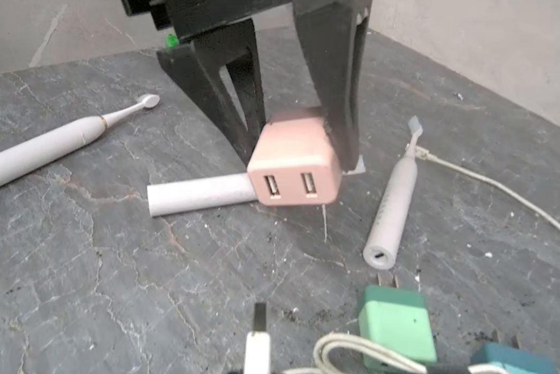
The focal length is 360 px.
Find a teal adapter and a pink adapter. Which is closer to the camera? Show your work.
Teal adapter: at (531, 366), depth ~ 21.7 cm
Pink adapter: at (295, 171), depth ~ 15.8 cm
Comparison: 15.8 < 21.7
Answer: pink adapter
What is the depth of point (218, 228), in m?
0.304
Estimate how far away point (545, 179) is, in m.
0.397
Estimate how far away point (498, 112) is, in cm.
49.7
